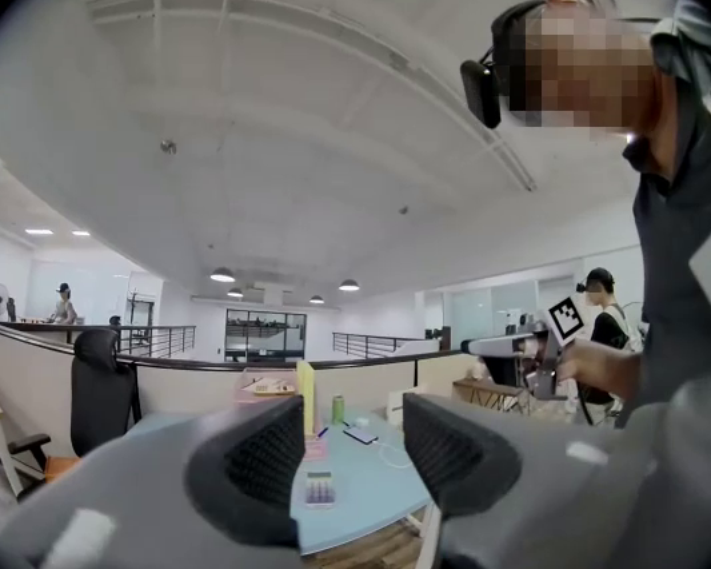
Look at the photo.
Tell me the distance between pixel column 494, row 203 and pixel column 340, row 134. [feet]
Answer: 9.4 feet
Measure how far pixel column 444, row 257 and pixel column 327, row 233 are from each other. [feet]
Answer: 9.1 feet
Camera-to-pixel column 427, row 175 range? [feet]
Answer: 9.7 feet
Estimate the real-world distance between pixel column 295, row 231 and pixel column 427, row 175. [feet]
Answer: 10.4 feet
